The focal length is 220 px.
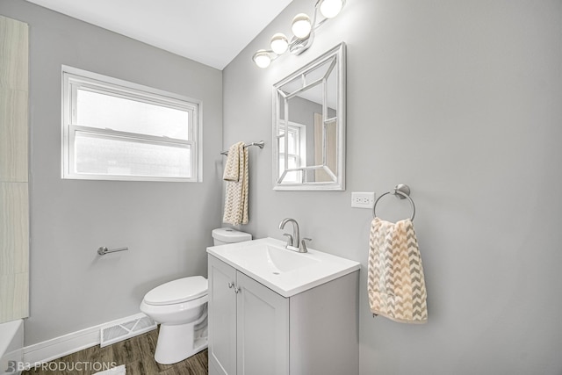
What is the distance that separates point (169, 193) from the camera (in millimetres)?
2061

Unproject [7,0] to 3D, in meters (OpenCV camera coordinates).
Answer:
(-1.82, -1.25, 1.44)

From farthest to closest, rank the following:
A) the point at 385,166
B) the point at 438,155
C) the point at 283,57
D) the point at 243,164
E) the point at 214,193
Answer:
the point at 214,193 > the point at 243,164 > the point at 283,57 > the point at 385,166 > the point at 438,155

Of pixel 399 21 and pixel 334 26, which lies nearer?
pixel 399 21

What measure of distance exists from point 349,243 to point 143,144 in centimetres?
200

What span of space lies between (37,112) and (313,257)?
7.02 feet

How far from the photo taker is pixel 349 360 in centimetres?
107

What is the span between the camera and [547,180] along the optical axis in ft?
2.19

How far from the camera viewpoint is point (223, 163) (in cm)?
240

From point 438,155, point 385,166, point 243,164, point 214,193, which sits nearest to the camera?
point 438,155

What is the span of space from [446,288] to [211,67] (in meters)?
2.64

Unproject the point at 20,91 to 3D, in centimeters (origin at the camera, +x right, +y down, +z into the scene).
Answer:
(-176, -65, 146)

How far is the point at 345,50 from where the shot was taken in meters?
1.19

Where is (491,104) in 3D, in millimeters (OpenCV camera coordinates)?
(741, -294, 759)

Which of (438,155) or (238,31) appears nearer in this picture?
(438,155)

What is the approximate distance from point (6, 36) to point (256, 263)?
2206 millimetres

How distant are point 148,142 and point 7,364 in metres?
1.67

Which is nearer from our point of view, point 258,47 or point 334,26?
point 334,26

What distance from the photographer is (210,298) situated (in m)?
1.39

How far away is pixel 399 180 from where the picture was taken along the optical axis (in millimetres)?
994

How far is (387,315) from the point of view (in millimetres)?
880

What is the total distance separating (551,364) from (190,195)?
93.3 inches

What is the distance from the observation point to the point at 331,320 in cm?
98
